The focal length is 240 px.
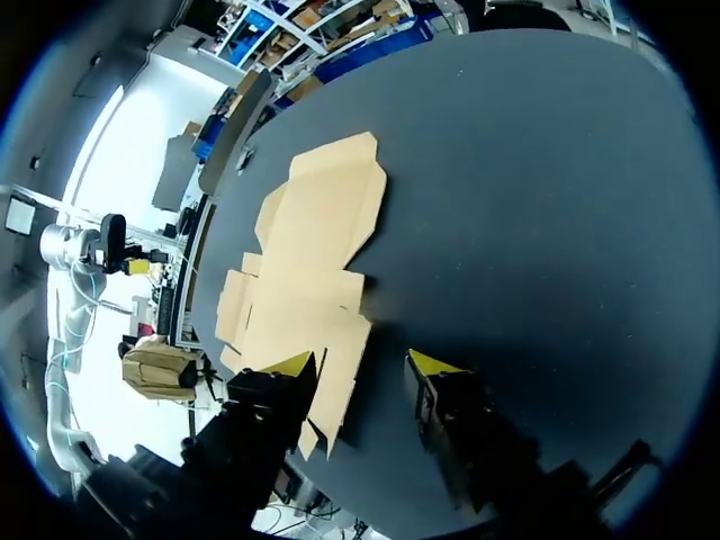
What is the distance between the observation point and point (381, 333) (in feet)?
0.684

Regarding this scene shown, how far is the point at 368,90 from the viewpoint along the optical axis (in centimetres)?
32.0

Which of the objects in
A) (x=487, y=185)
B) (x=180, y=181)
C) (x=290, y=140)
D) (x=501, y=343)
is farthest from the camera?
(x=180, y=181)

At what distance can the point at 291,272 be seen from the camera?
0.313 meters

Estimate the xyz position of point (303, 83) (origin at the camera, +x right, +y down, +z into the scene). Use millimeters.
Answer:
(-503, -1581, 1504)

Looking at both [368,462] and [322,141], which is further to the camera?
[322,141]

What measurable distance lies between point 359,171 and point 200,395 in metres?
3.538

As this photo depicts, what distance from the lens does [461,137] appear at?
19.9cm

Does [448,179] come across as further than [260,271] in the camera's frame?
No

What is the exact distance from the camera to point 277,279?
33.2cm

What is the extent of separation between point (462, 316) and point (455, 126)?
19.5 centimetres

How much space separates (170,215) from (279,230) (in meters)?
2.920

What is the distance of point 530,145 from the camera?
0.153 metres

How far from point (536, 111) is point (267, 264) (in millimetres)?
417

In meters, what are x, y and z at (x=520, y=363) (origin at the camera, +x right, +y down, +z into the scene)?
(0.112, 0.067, 0.132)

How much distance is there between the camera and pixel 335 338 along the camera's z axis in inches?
9.32

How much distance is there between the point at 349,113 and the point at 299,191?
15.9 cm

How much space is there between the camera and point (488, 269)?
164 mm

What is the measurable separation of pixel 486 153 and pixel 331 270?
0.673 feet

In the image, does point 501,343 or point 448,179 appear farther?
point 448,179

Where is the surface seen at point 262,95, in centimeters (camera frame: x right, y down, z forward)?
(-95.1, -167.0, 165.2)

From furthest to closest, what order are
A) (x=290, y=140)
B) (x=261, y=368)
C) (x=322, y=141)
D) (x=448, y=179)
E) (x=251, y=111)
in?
(x=251, y=111)
(x=290, y=140)
(x=322, y=141)
(x=261, y=368)
(x=448, y=179)

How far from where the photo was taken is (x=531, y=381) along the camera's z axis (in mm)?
123
